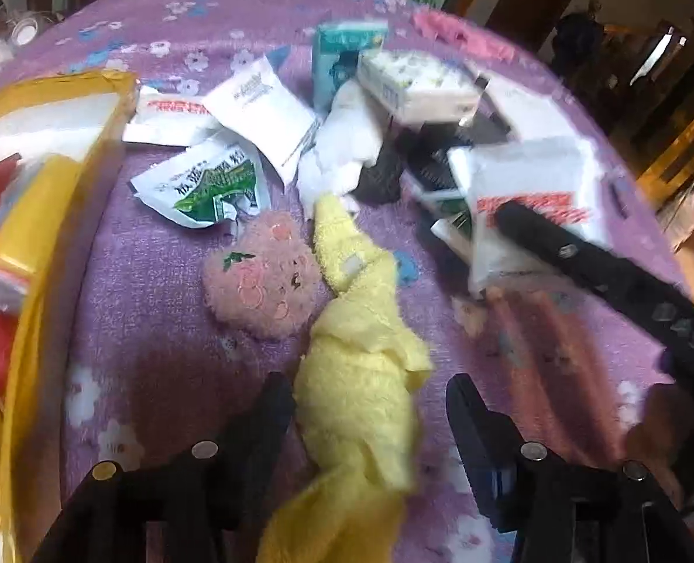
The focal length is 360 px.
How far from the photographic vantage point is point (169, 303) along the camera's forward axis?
153 mm

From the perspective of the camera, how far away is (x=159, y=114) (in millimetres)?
196

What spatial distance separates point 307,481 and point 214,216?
130 millimetres

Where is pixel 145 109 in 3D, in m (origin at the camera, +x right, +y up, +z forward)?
(-0.137, 0.115, 0.194)

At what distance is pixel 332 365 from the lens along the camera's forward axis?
13.3cm

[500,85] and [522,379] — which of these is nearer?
[522,379]

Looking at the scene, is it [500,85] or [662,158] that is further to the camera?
[662,158]

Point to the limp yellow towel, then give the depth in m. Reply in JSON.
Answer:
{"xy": [357, 351], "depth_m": 0.134}

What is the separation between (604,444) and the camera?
0.17 m

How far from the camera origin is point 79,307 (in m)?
0.14

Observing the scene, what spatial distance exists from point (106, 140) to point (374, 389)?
0.584ft

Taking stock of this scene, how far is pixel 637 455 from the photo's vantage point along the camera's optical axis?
0.372 ft

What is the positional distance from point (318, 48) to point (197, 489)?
10.16 inches

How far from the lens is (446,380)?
168 millimetres

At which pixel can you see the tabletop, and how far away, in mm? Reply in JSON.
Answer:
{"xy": [169, 362], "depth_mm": 139}

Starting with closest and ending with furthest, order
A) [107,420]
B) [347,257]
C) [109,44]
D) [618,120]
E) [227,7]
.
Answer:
[107,420], [347,257], [109,44], [227,7], [618,120]

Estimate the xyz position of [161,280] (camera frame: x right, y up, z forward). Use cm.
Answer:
(-8.9, 0.0, 15.7)

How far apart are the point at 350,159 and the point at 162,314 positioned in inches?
5.21

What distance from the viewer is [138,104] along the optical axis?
19.6 centimetres
